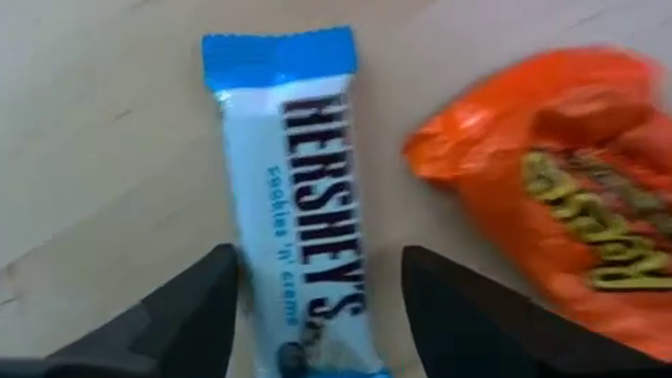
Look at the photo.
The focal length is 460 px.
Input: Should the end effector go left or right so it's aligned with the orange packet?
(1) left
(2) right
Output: (2) right
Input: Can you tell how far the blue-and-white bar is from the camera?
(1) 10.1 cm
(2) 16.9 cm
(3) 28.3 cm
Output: (1) 10.1 cm
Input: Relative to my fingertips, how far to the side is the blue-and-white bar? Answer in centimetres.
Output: Left 0.6 cm.
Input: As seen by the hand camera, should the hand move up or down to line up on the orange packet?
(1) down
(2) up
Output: (2) up
